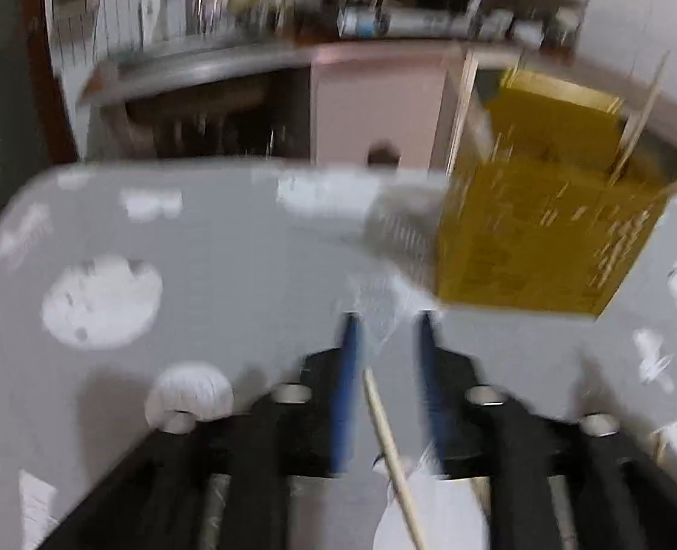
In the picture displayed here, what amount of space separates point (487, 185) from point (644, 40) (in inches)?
72.01

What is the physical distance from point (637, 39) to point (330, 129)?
153.0 cm

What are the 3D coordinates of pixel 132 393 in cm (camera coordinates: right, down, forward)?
(-14.2, 8.3, 22.0)

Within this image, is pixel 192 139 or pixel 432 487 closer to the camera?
pixel 432 487

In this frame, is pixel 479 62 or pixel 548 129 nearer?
pixel 548 129

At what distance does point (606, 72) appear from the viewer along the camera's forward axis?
1.11 m

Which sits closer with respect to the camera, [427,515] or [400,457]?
[427,515]

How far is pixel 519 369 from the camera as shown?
241mm

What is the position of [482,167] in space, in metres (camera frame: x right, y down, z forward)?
(0.082, -0.061, 0.196)

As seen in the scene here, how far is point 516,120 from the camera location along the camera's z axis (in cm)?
23.8

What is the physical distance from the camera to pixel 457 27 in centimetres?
104.8

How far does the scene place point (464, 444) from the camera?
0.07 meters

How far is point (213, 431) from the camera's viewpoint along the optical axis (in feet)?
0.25

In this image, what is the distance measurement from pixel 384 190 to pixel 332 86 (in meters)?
0.75

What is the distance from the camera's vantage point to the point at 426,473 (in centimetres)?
19.4

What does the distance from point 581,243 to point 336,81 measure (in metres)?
0.93

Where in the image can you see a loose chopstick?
(404, 500)

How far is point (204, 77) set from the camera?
825 millimetres
